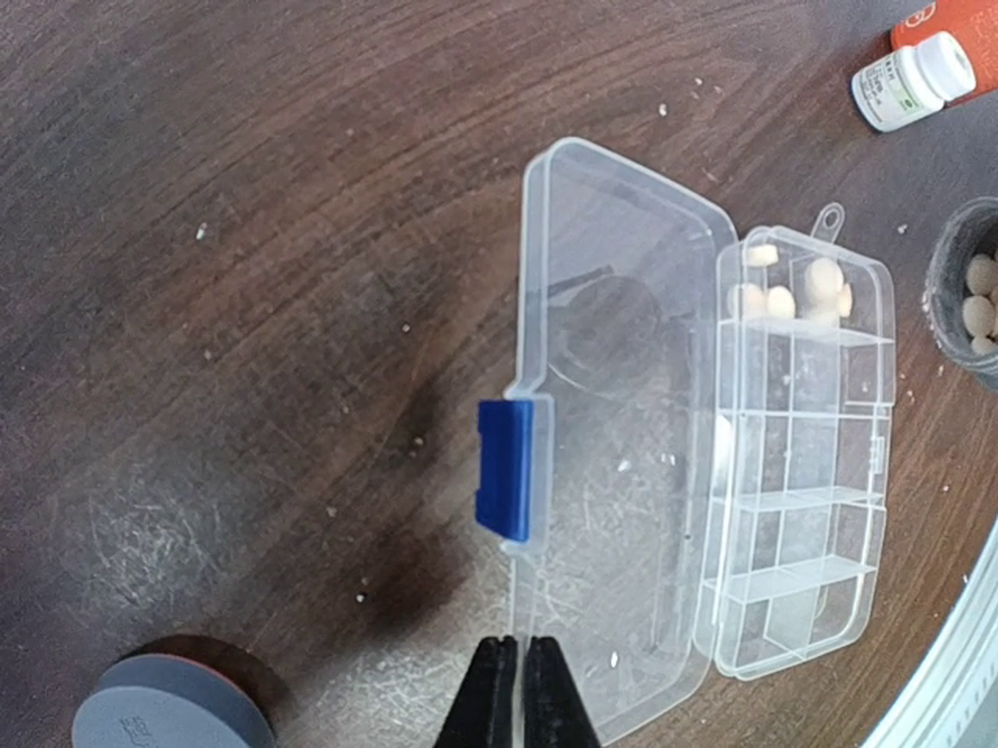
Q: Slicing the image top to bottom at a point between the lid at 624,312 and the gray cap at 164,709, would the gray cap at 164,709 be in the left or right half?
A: left
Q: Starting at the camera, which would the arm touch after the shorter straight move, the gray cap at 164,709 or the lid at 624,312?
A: the gray cap
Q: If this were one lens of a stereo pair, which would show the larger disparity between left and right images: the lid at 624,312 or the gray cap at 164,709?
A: the gray cap
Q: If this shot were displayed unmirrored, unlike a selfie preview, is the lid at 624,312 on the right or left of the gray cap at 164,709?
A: right
